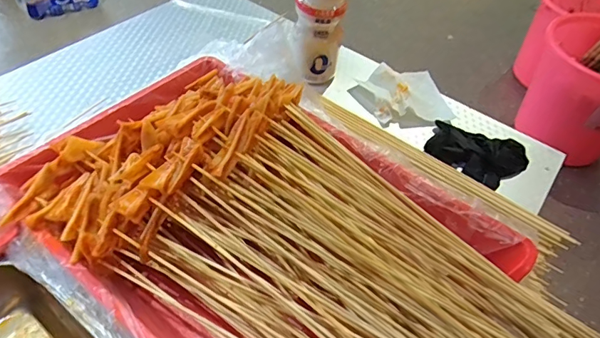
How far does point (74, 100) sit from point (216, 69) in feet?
0.615

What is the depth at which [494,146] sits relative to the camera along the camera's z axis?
50.8 cm

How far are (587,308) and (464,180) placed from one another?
2.599 feet

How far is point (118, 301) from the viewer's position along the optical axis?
0.307 metres

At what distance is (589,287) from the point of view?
1.050 metres

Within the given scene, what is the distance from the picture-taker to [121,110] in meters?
0.451

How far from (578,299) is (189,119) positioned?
3.516 ft

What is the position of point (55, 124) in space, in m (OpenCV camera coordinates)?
(-0.280, -0.051, 0.511)

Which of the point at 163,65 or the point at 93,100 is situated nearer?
the point at 93,100

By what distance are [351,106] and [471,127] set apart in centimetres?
15.6

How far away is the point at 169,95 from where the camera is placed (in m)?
0.480

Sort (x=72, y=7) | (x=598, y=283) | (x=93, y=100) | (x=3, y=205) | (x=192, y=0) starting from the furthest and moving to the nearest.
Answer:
(x=72, y=7), (x=598, y=283), (x=192, y=0), (x=93, y=100), (x=3, y=205)

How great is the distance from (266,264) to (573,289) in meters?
0.974

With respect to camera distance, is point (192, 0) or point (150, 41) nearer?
point (150, 41)

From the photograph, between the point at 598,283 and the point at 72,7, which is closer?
the point at 598,283

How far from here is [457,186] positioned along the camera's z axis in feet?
1.591

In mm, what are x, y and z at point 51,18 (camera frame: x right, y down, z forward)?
(-1004, -606, 1800)

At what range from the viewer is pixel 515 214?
459 mm

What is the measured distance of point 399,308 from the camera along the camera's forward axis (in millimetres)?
364

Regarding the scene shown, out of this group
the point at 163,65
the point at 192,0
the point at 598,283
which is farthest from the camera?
the point at 598,283

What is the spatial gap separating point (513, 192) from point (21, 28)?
1.887 metres

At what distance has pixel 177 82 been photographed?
0.487 m

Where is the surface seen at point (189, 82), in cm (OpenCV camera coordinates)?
(-12.2, -9.6, 49.2)
